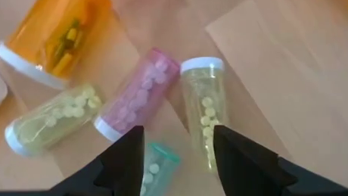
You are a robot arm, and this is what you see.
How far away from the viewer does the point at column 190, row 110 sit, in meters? 0.158m
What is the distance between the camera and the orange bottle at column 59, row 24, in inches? 5.8in
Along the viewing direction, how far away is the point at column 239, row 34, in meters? 0.167m
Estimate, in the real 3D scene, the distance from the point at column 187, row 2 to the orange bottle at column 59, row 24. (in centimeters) 8.7cm
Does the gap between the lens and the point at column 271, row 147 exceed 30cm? no
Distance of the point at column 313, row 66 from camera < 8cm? no
